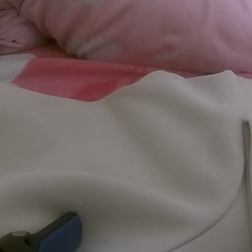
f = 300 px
Q: Depth of the cream garment at 92,146 from the viewer in inches? Digits only.
A: 7.8
Q: What distance is the spot at 109,239 from the camera at in inches? Digits only.
A: 5.5
Q: The spot at 50,50 is it farther from camera than the spot at 157,213? Answer yes or no.
A: Yes.
Q: Find the depth of the spot at 189,181. I need it in inches. Digits only.
A: 6.8
Q: The spot at 157,213 from the cream garment at 92,146, distance in inches? Digits only.
A: 2.7
Q: How far into the scene is the spot at 247,106, counting from the camera in inches? Digits only.
A: 9.5
